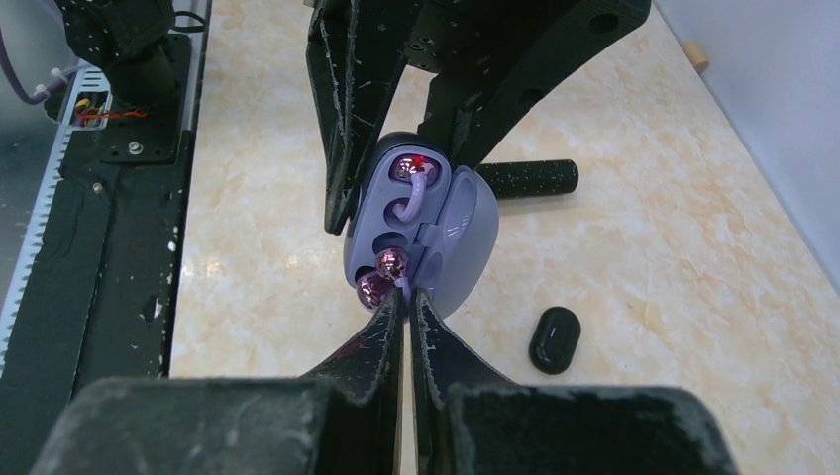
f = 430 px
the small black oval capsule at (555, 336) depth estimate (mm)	391
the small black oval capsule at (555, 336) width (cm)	3.9
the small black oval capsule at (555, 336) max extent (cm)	6.3
